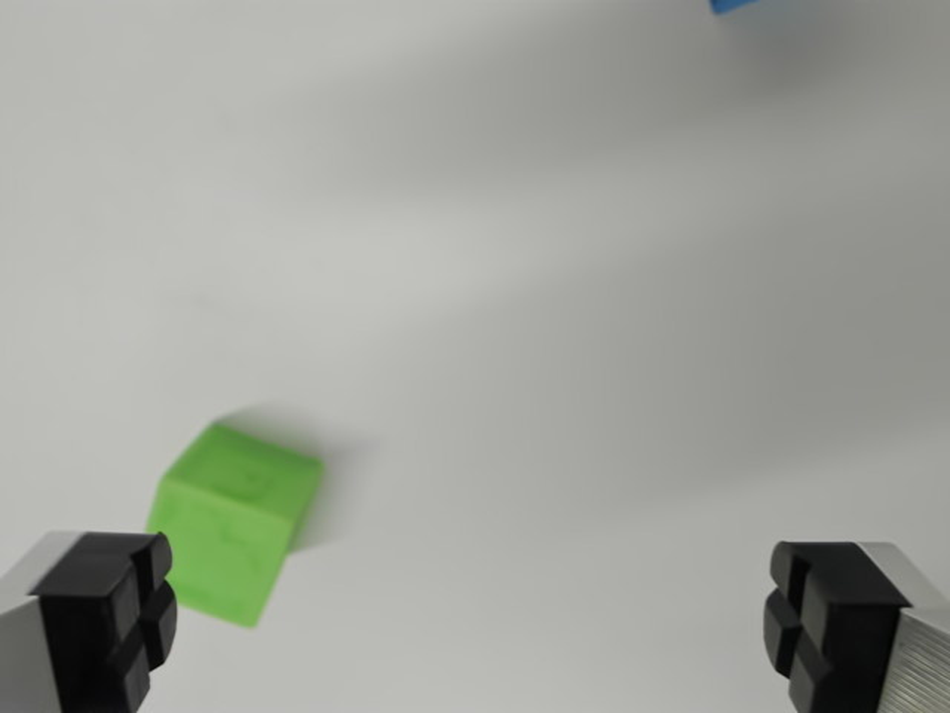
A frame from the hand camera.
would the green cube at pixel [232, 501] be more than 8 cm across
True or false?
false
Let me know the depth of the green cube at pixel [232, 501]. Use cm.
30.3 cm
